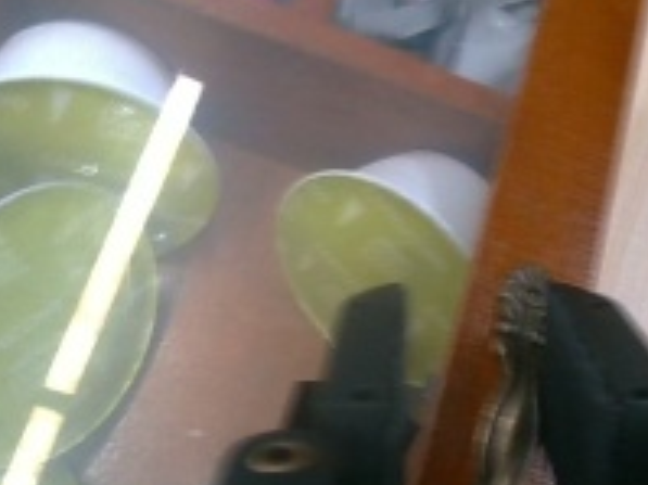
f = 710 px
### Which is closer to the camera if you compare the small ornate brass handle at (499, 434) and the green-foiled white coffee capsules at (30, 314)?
the small ornate brass handle

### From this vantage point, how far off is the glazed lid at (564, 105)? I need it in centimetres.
13.9 centimetres

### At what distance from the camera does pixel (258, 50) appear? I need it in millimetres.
143 millimetres

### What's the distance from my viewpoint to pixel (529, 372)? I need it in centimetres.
9.4 centimetres

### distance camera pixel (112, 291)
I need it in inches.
5.3 inches

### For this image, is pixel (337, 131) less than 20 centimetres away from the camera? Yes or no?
yes

